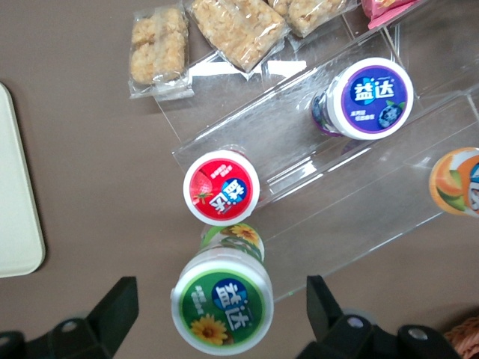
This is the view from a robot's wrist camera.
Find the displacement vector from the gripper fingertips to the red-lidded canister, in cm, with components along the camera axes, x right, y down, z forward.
(-0.5, -4.8, 4.8)
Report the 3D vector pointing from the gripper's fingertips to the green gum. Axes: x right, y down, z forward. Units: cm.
(0.0, 1.0, -0.7)
